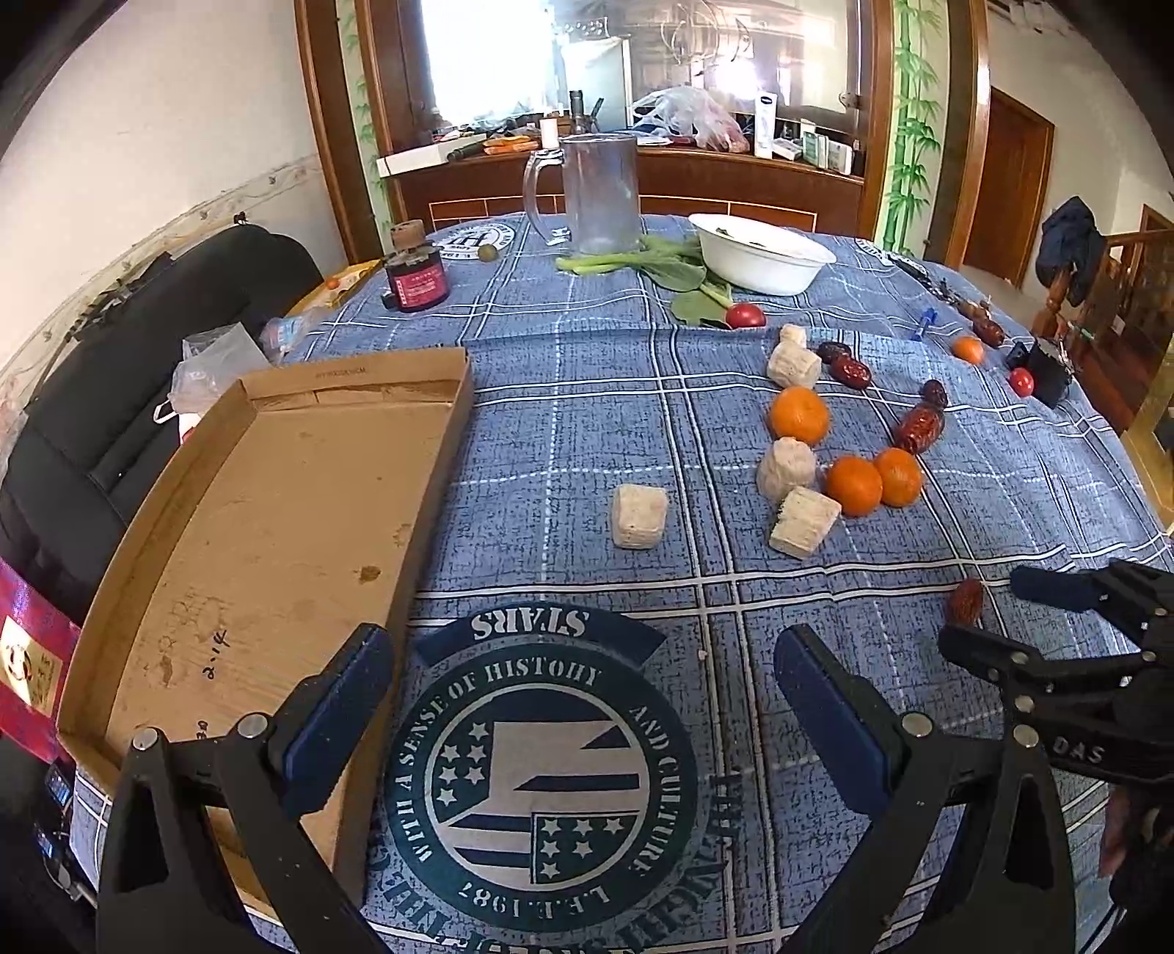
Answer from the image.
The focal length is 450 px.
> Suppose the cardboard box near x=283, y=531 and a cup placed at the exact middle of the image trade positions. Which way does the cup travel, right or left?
Left.
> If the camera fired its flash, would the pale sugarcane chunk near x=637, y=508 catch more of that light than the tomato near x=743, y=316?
Yes.
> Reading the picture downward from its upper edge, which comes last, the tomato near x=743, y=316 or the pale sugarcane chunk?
The pale sugarcane chunk.
